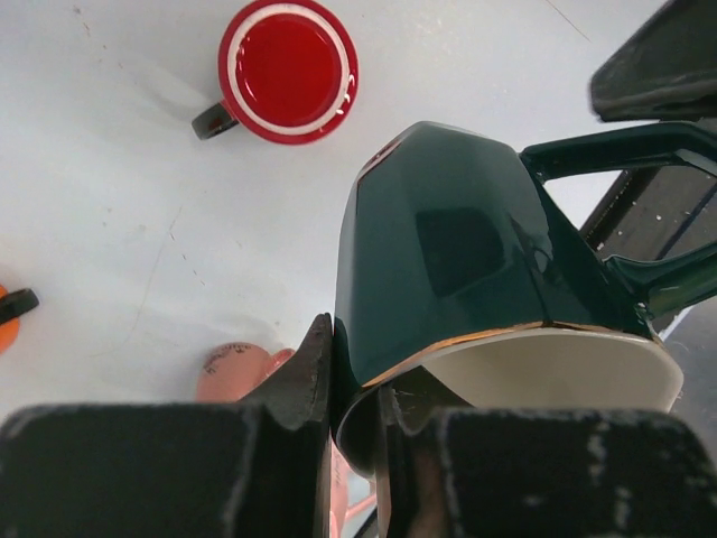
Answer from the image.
Question: Guess how far the spot at pixel column 458, row 271 is from the lens. No need to be exact.
Answer: 4 in

Question: Next, the distance between the spot at pixel column 505, row 163 and the spot at pixel column 561, row 104. No need to be exact.
Answer: 11 in

Question: Check whether the distance from the camera to the spot at pixel column 100, row 127 exceeds 20 in.
Answer: no

Question: how far past the spot at pixel column 505, row 163 is the spot at pixel column 561, row 104, depth-wise
No need to be exact.
Answer: 9 in

Question: Which one's further back, the spot at pixel column 633, row 352 or the spot at pixel column 674, row 54?
Answer: the spot at pixel column 633, row 352

Question: Estimate the distance between the camera and the spot at pixel column 373, row 219. No need to be exact.
Answer: 5 in

Question: need distance the spot at pixel column 373, row 219 to the spot at pixel column 100, row 127
No need to be exact.
Answer: 12 in

Question: Measure the spot at pixel column 633, row 352 to the spot at pixel column 458, row 271, straight line. No need to be exact.
Answer: 2 in

